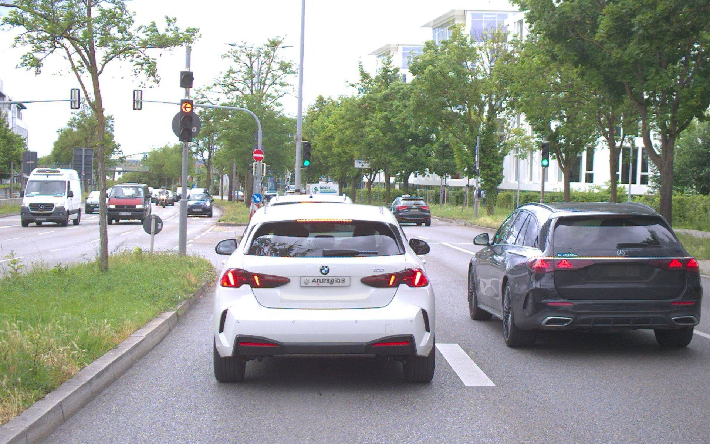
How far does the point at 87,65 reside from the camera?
19.3 m

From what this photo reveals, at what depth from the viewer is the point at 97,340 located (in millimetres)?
11367

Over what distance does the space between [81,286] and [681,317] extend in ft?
28.9

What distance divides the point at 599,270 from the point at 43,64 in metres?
11.5

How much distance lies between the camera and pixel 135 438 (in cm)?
810

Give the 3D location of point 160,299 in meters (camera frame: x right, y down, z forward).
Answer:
(-2.38, 1.01, 15.71)

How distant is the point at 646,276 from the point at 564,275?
2.36ft

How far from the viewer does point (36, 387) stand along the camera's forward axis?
8.71 meters

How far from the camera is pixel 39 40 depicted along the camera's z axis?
64.9 ft

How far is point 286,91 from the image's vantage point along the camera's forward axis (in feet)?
259

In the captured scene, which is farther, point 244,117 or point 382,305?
point 244,117

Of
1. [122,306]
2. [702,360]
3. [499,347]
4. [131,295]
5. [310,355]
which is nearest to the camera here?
[310,355]

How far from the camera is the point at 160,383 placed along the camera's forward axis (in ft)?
33.9

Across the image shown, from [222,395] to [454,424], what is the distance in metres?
2.09

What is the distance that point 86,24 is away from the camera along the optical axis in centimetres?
1761

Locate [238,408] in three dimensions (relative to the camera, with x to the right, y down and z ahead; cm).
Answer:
(-84, 139, 929)

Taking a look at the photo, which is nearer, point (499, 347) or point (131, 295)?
point (499, 347)

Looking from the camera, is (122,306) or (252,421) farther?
(122,306)

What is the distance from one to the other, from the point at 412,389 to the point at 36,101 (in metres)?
53.5

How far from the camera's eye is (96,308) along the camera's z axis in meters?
14.4

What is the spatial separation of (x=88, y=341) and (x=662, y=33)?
13.8 metres

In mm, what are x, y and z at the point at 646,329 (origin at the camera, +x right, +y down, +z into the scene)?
(2606, 986, 11240)

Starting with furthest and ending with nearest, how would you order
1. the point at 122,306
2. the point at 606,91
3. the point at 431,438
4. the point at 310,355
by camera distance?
the point at 606,91, the point at 122,306, the point at 310,355, the point at 431,438
